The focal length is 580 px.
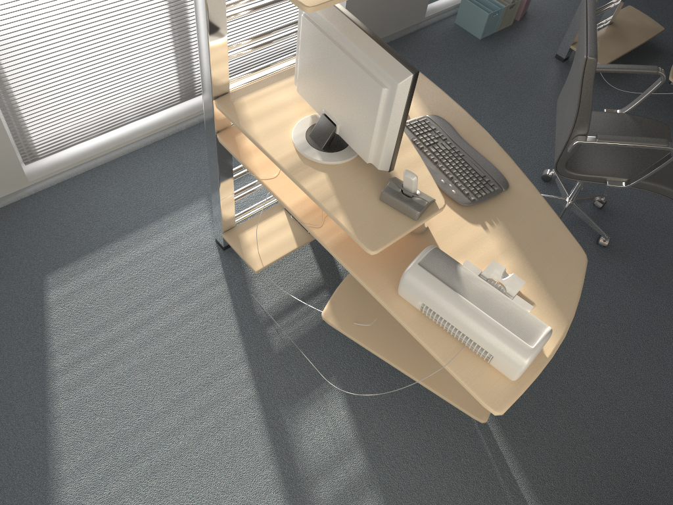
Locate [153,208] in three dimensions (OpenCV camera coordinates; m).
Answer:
(-0.90, -0.22, 2.87)

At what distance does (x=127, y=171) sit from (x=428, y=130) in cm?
160

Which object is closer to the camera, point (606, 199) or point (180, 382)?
point (180, 382)

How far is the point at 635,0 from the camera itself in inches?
186

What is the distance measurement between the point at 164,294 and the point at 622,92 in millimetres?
3246

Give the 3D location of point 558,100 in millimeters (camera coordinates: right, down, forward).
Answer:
(1089, -742, 2853)

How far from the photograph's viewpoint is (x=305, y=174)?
73.9 inches

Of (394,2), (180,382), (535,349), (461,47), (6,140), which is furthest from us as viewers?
(461,47)

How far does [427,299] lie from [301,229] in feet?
3.70

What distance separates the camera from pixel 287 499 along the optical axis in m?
2.12

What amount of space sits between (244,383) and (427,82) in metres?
1.48

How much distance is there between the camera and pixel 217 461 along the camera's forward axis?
217 cm

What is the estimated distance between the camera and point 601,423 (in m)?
2.44

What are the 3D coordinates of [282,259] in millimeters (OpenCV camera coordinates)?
(-257, 33, 2765)

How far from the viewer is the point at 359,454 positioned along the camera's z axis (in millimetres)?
2247

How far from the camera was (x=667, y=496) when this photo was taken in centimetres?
228

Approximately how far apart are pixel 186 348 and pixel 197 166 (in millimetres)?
1067

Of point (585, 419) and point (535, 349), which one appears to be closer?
point (535, 349)

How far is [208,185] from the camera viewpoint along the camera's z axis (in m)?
3.00

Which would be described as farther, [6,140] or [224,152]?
[6,140]

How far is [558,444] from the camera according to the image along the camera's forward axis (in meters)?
2.36

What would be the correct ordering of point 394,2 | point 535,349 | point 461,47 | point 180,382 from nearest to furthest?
point 535,349
point 180,382
point 394,2
point 461,47

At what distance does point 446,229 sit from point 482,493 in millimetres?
1026
